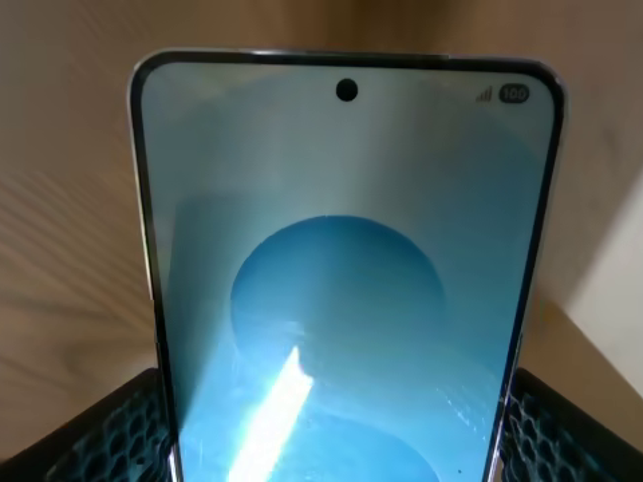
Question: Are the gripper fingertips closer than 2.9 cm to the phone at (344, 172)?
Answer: No.

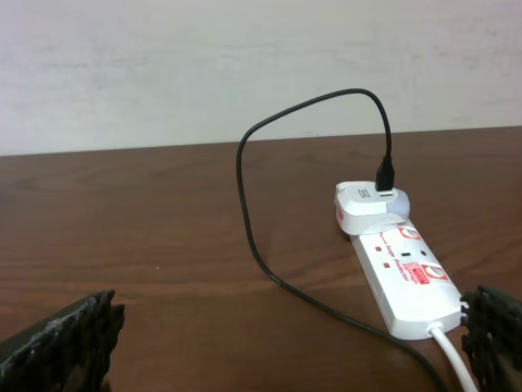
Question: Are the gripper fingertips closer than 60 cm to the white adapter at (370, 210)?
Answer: Yes.

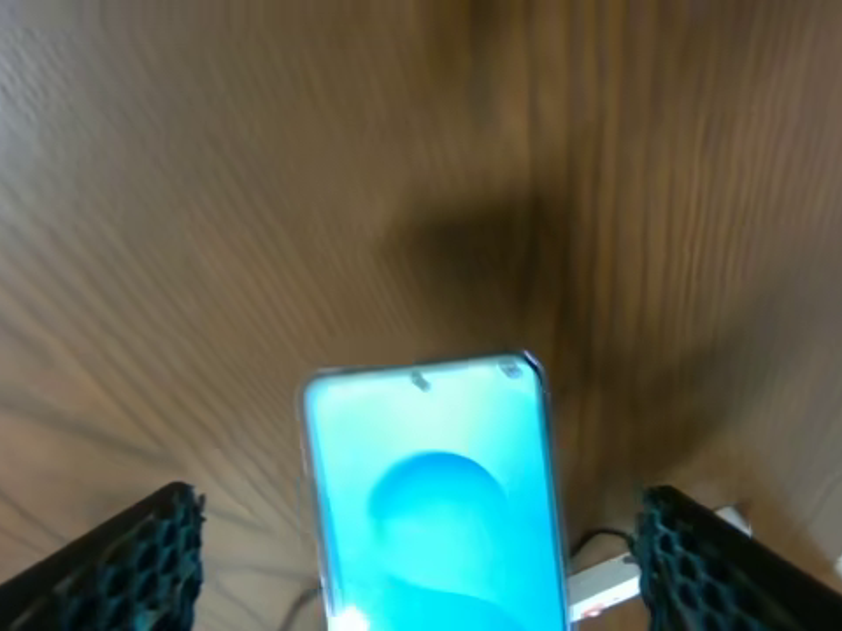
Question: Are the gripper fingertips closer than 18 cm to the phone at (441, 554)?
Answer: Yes.

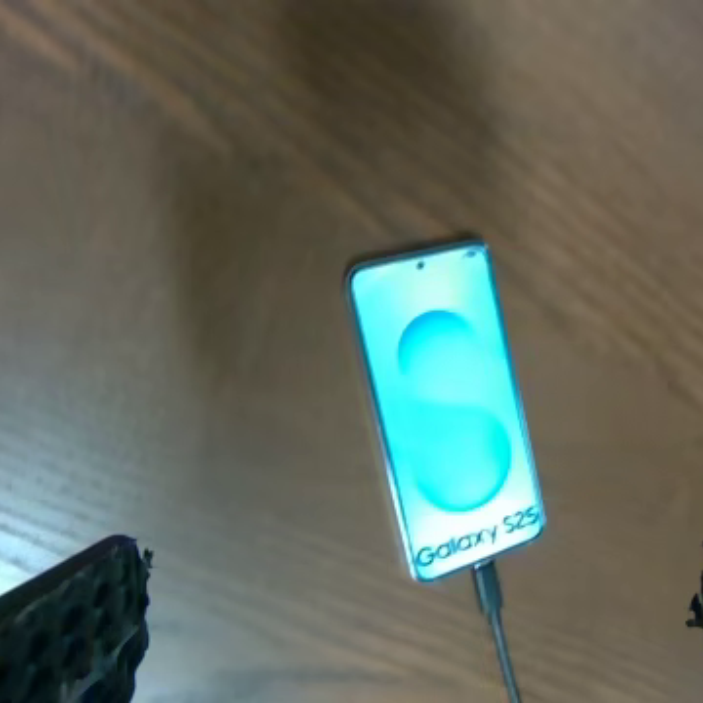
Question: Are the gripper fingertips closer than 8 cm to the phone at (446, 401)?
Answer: No.

